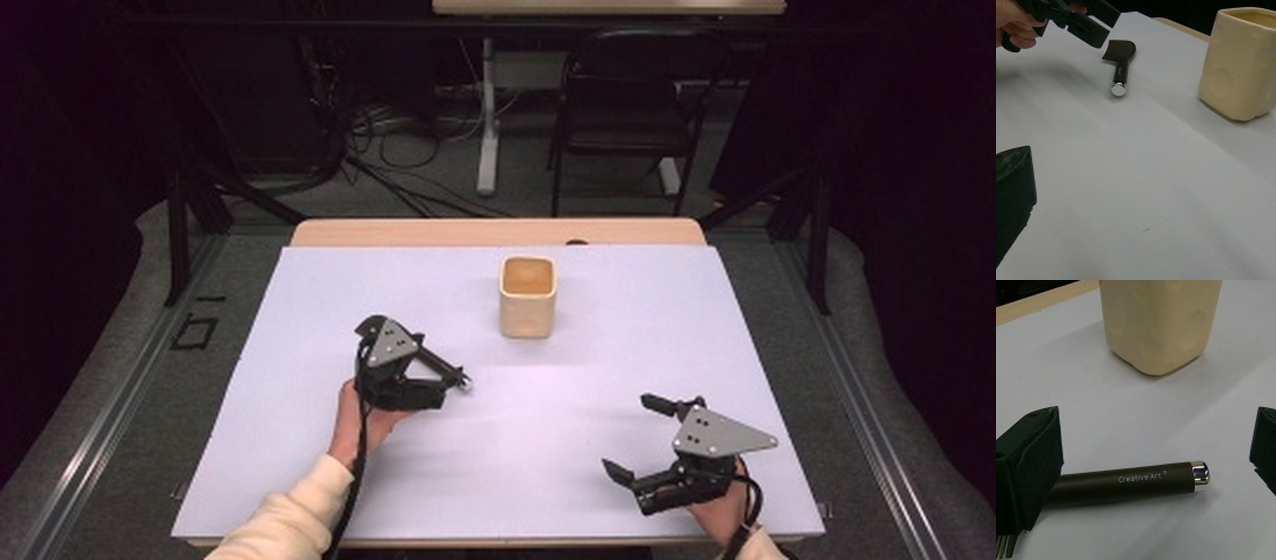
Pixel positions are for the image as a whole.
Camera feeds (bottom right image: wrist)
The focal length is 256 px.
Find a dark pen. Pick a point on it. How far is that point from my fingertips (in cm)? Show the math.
Where the fingertips would meet: pixel (1163, 425), depth ≈ 11.2 cm
Dark pen: pixel (1127, 484), depth ≈ 14.8 cm
Forward = object depth - fingertip depth = 14.8 - 11.2 = 3.6 cm
Right of the fingertips ≈ -1.8 cm
Down from the fingertips ≈ 3.4 cm
Straight-line distance = √(forward² + right² + down²) = √(3.6² + (-1.8)² + 3.4²) = 5.3 cm
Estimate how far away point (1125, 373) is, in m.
0.243
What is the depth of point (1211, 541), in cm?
14.4
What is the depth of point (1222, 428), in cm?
19.8
